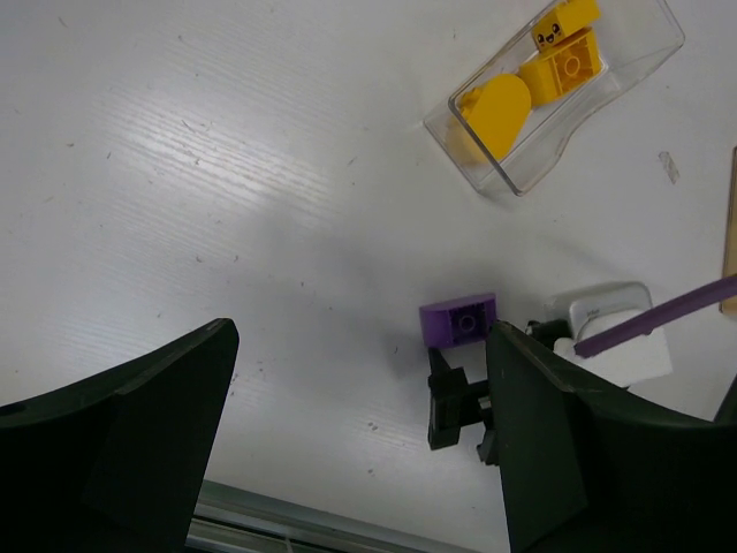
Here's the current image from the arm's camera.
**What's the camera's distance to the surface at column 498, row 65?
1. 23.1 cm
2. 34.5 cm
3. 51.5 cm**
2.

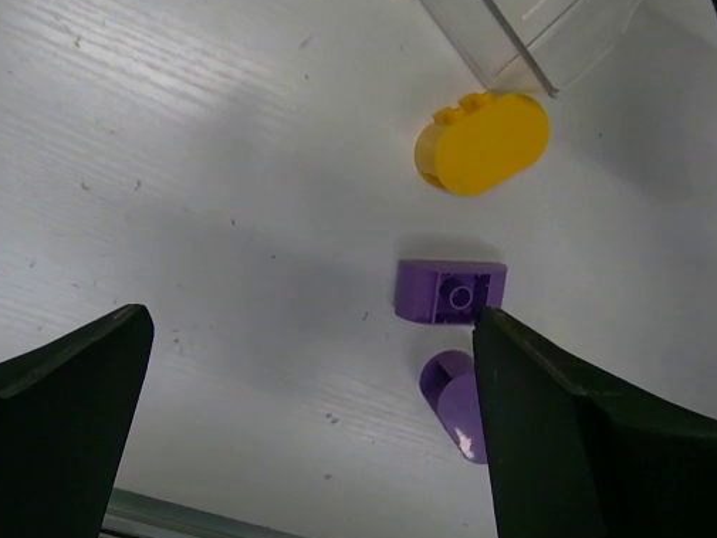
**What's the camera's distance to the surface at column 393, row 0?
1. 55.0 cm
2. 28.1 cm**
2.

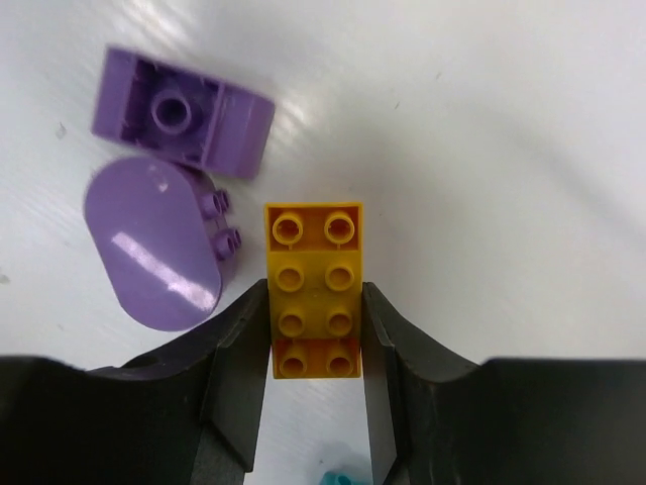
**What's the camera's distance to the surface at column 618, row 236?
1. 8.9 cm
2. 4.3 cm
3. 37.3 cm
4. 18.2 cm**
4.

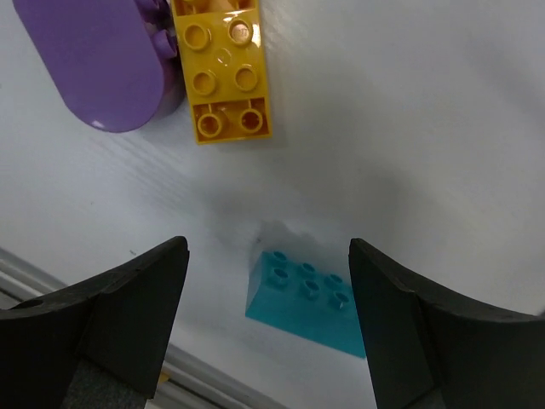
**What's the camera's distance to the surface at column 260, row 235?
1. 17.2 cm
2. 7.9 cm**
1.

